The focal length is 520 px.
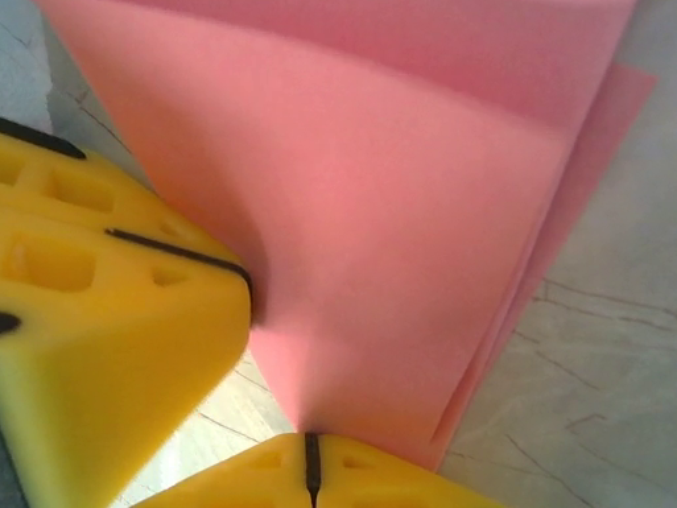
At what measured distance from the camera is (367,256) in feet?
0.223

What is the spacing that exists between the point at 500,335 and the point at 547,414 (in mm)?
12

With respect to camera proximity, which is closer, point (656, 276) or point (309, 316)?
point (656, 276)

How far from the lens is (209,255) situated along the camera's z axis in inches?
3.07

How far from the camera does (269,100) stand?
66 mm

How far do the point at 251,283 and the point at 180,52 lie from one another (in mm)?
34

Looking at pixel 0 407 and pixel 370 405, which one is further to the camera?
pixel 370 405

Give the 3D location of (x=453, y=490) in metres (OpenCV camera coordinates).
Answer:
(0.015, 0.031, 0.069)

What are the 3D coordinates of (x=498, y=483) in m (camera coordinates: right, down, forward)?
(0.023, 0.033, 0.074)

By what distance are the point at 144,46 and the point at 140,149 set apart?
17 mm

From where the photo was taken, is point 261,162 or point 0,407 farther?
point 261,162

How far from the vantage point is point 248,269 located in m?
0.081

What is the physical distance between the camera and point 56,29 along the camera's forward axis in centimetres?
8.3

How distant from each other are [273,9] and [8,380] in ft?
0.160

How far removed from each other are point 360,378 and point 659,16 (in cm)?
5.6

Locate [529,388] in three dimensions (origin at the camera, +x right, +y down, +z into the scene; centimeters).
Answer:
(2.4, 1.7, 6.6)

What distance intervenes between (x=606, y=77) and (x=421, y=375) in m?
0.043

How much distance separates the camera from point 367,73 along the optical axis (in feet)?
0.191

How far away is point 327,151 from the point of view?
0.211ft

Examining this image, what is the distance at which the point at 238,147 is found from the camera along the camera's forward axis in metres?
0.071

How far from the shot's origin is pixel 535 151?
53 millimetres
